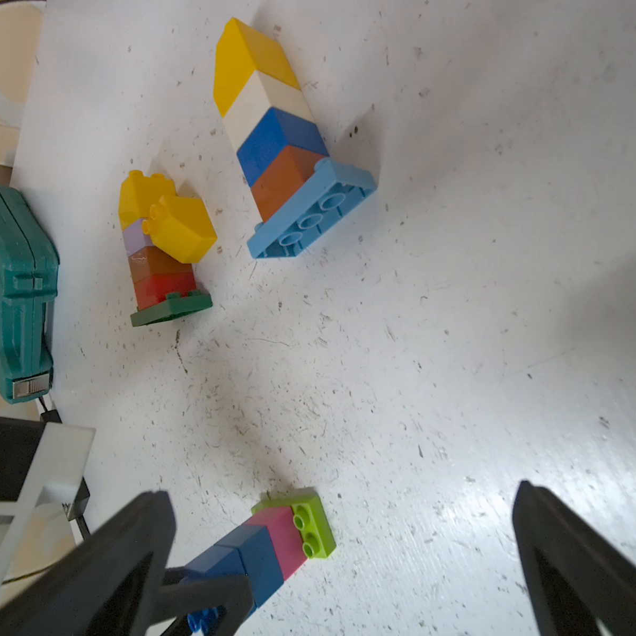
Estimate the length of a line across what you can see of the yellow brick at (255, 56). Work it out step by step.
Physical size ≈ 3.6 cm
Edges: (215, 71), (281, 48)
Size in pixels = √((281 − 215)² + (71 − 48)²) = 70 px
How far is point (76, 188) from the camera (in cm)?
39.5
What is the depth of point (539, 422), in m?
0.143
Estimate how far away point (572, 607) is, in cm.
7.2
